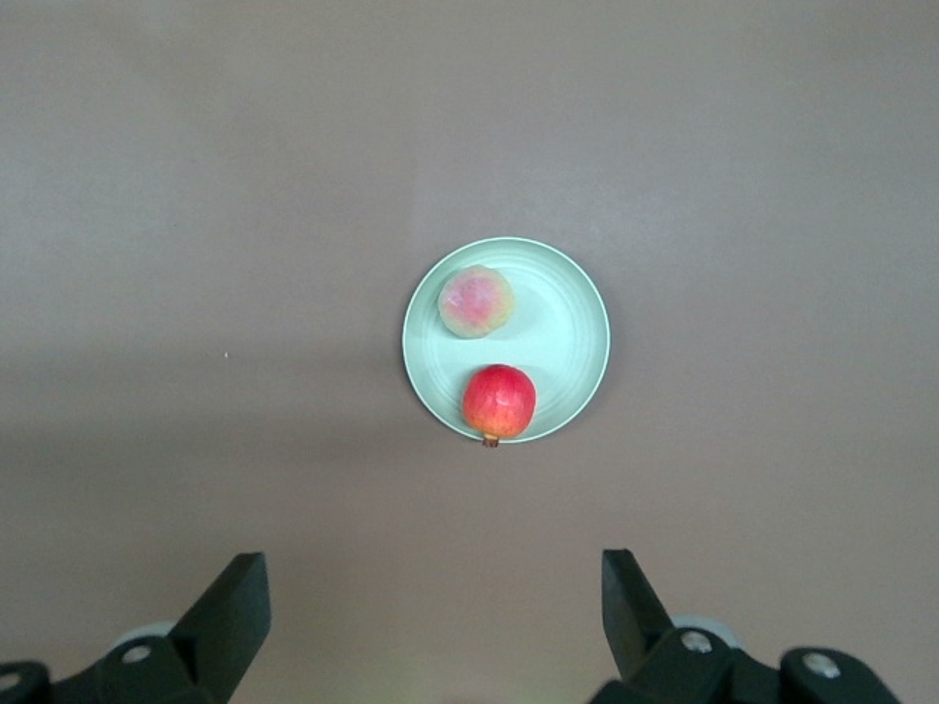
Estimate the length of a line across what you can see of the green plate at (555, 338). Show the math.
Real size ≈ 22.6 cm
Opposite edges: (402, 340), (609, 340)
Apparent size = 609 - 402 = 207 px
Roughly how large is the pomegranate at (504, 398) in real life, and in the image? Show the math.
Real size ≈ 7.9 cm
Opposite edges: (465, 420), (533, 384)
Apparent size = √((533 - 465)² + (420 - 384)²) = 77 px
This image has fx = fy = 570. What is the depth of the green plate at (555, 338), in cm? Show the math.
Distance from the camera = focal length × real size / apparent size = 570 × 22.6 / 207 = 62.2 cm
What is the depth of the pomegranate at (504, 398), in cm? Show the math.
Distance from the camera = focal length × real size / apparent size = 570 × 7.9 / 77 = 58.5 cm
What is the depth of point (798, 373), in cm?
63.8
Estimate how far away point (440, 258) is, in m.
0.625
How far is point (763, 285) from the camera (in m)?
0.625
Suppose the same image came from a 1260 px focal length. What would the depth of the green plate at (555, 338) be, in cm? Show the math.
Distance from the camera = focal length × real size / apparent size = 1260 × 22.6 / 207 = 137.6 cm
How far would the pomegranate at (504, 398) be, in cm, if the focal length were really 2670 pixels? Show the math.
Distance from the camera = focal length × real size / apparent size = 2670 × 7.9 / 77 = 273.9 cm
